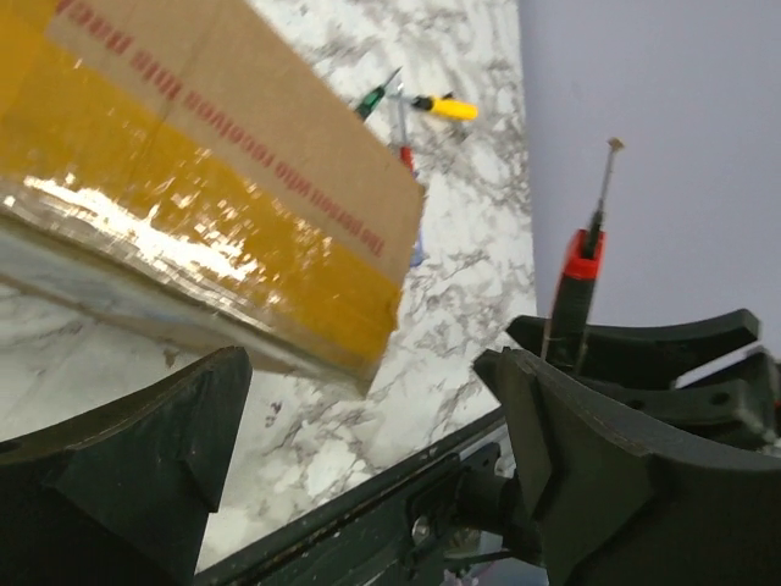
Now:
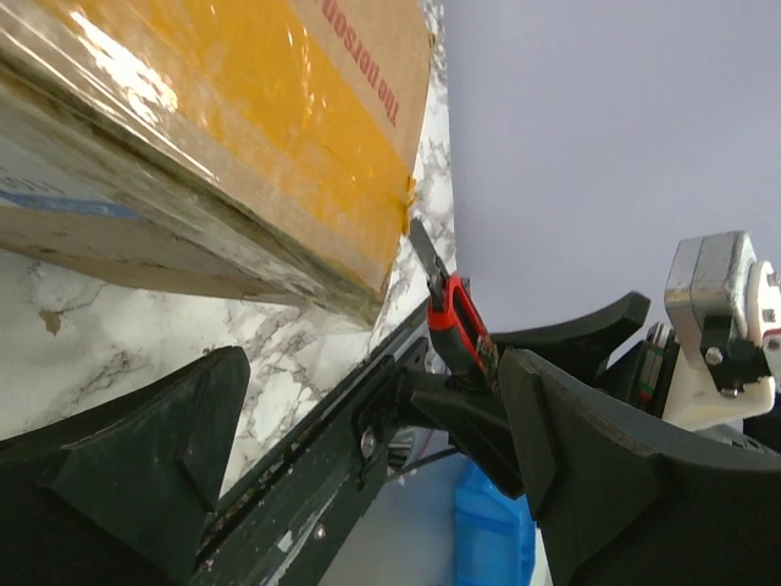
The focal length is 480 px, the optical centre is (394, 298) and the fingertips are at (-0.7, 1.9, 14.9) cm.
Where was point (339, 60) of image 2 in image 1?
[324, 225]
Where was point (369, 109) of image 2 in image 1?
[351, 250]
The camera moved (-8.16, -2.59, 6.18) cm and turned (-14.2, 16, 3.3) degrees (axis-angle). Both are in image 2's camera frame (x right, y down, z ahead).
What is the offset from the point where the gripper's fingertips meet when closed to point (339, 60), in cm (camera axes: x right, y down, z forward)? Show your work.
In image 1: (324, 225)
Lens distortion: small
Corrected for the turn = (324, 225) rotated by (14.2, -16, -3.3) degrees = (156, 91)
Shift in x = 156 - 339 = -183 px
Pixels from centre = 156 - 394 = -238 px
Depth = (focal length * move right - pixels from centre * move ahead) / shift = (480 * (-8.16) - (-238) * 6.18) / (-183) = (-3916.8 - (-1470.84)) / (-183) = -2445.96 / (-183) = 13.4 cm
Right of the camera = (x - centre x) * depth / focal length = (339 - 394) * 13.4 / 480 = -1.5 cm
Down from the camera = (y - centre y) * depth / focal length = (60 - 298) * 13.4 / 480 = -6.6 cm
From the fingertips = (right, down, depth) - fingertips = (-1.5, -6.6, 13.4) - (-0.7, 1.9, 14.9) = (-0.8, -8.5, -1.5) cm
Is that point where the fingertips would close? no
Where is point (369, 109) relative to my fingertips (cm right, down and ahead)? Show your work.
In image 1: (351, 250)
Lens distortion: small
Corrected for the turn = (351, 250) rotated by (14.2, -16, -3.3) degrees = (194, 122)
Shift in x = 194 - 369 = -175 px
Pixels from centre = 194 - 394 = -200 px
Depth = (focal length * move right - pixels from centre * move ahead) / shift = (480 * (-8.16) - (-200) * 6.18) / (-175) = (-3916.8 - (-1236)) / (-175) = -2680.8 / (-175) = 15.3 cm
Right of the camera = (x - centre x) * depth / focal length = (369 - 394) * 15.3 / 480 = -0.8 cm
Down from the camera = (y - centre y) * depth / focal length = (109 - 298) * 15.3 / 480 = -6.0 cm
From the fingertips = (right, down, depth) - fingertips = (-0.8, -6.0, 15.3) - (-0.7, 1.9, 14.9) = (-0.1, -7.9, 0.4) cm
Is that point where the fingertips would close? no
